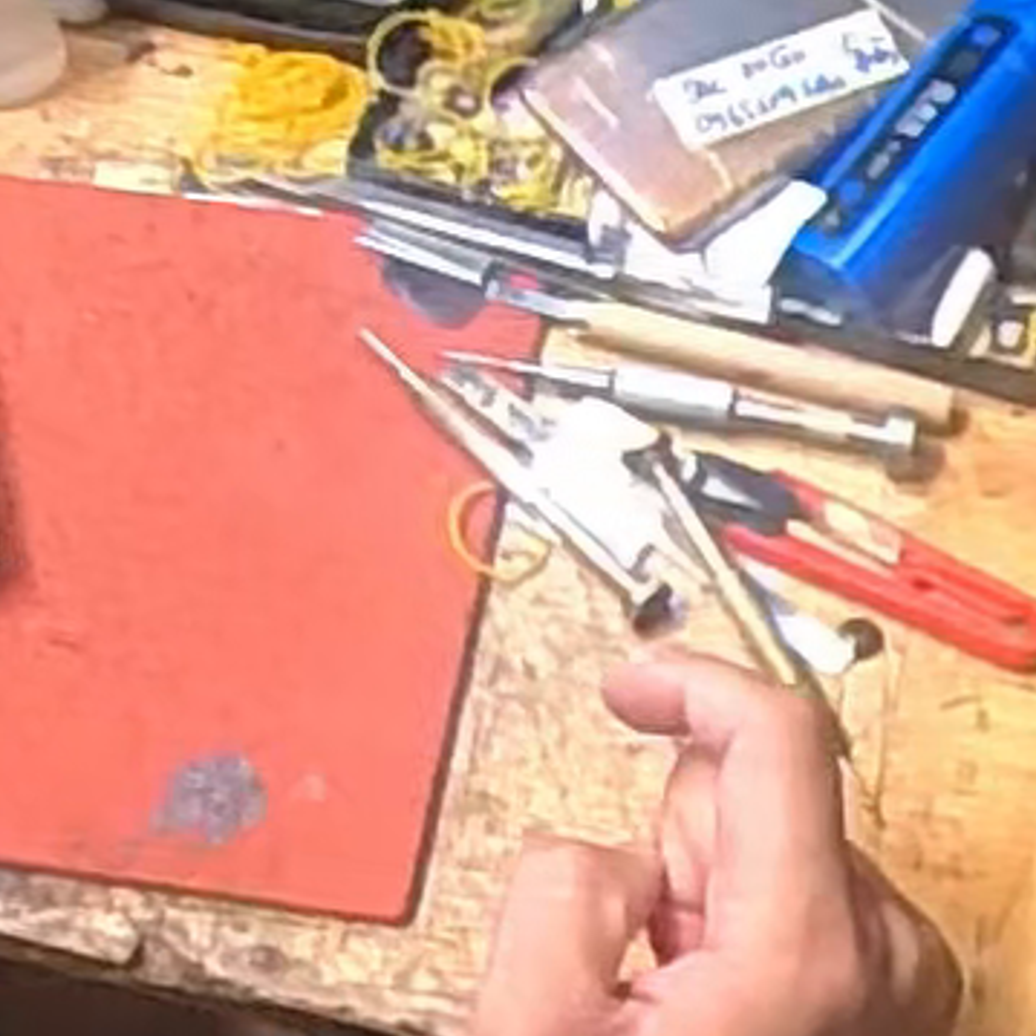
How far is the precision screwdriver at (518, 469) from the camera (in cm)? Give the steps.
Opposite edges: (362, 329), (668, 619)
Real size across the view ≈ 10.8 cm
Size in pixels = sqrt((668 - 362)^2 + (619 - 329)^2) = 422 px
Focal length ≈ 2050 px
Depth = focal length * real size / size in pixels = 2050 * 10.8 / 422 = 52.5 cm
